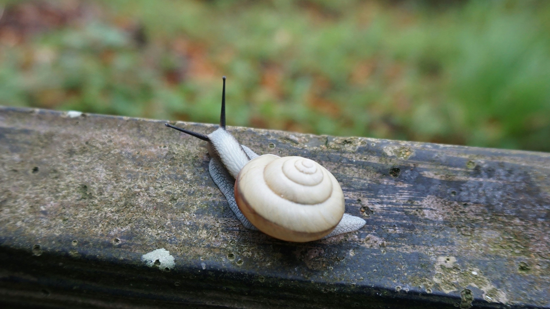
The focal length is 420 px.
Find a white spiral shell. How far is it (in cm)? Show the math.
Pixel: (289, 197)
Opposite edges: (236, 181), (343, 214)
Size in the image = sqrt((343 - 236)^2 + (214 - 181)^2) = 112 px
Physical size: about 3.4 cm
Distance from the camera = focal length * physical size / size in the image = 420 * 3.4 / 112 = 12.8 cm
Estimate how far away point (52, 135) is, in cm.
15.6
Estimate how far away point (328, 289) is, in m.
0.128
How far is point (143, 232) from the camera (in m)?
0.135
